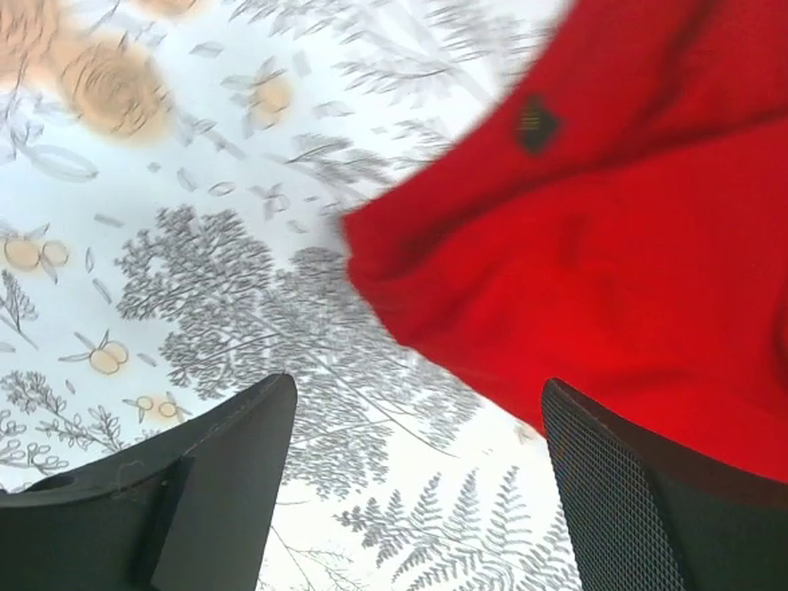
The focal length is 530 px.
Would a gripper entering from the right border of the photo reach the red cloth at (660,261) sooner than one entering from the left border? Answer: yes
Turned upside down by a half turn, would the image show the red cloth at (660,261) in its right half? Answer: no
